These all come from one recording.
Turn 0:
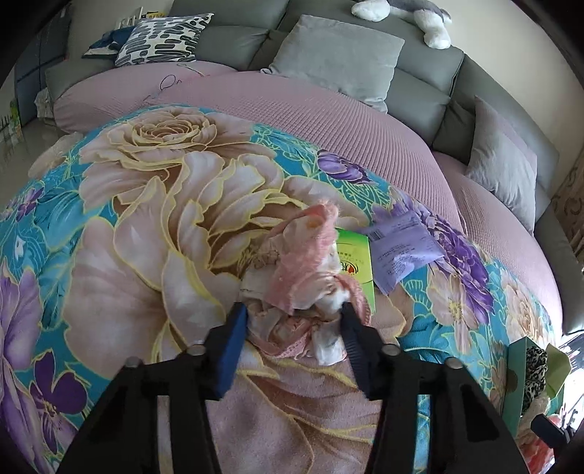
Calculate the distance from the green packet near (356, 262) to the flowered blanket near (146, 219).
6.0 inches
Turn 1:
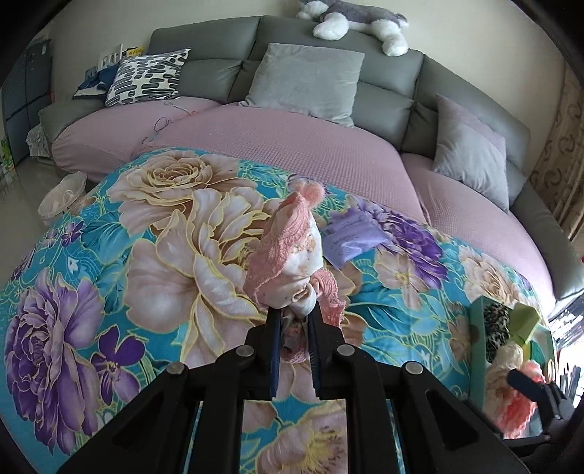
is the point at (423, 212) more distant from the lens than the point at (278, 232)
yes
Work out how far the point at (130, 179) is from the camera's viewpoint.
11.3 inches
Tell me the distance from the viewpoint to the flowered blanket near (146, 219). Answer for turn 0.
5.5 inches
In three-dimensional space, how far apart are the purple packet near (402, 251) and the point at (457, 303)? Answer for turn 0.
3.7 inches
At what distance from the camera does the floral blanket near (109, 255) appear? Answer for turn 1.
7.8 inches
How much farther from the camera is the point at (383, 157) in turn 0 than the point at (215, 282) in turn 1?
4.4 inches
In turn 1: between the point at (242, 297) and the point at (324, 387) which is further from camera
the point at (242, 297)
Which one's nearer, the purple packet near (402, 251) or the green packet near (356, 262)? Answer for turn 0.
the green packet
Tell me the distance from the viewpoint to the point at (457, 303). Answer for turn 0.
7.0 inches
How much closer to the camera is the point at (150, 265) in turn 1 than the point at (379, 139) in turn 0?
6.4 inches
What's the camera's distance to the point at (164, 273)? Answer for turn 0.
4.9 inches
